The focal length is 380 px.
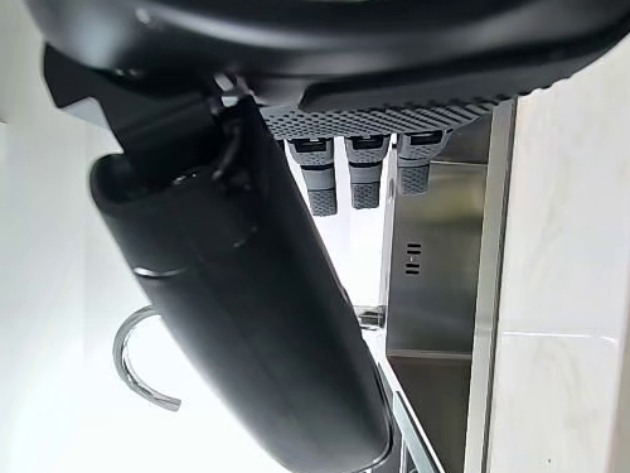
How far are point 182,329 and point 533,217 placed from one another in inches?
8.16

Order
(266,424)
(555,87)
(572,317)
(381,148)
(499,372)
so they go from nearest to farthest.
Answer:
(266,424) < (381,148) < (572,317) < (555,87) < (499,372)

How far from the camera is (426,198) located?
51.0cm

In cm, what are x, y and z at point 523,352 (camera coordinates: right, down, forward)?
(11.8, 6.5, 21.2)

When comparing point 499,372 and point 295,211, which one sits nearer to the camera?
point 295,211

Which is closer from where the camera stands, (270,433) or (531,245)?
(270,433)

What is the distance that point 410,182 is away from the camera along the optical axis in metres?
0.165

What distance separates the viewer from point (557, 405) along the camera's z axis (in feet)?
0.600

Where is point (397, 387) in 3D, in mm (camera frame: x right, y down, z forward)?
(102, 187, 466)

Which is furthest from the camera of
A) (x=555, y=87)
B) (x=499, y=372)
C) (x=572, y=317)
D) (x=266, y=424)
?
(x=499, y=372)

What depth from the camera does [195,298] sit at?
58 millimetres

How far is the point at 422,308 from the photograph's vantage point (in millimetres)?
522

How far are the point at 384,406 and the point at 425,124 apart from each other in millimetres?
67

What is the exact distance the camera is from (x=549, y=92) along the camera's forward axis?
201 mm

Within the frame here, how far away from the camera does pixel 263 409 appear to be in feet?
0.234

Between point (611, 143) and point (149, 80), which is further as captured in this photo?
point (611, 143)

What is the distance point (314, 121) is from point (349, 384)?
5.7cm

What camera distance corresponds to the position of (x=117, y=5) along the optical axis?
43 millimetres

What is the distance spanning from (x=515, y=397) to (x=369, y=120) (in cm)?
20.4

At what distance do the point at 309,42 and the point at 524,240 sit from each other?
0.686ft

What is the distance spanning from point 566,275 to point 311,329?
0.170 metres

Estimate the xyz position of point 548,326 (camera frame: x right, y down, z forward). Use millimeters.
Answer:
(120, 46, 193)

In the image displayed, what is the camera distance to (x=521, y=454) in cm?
20.9
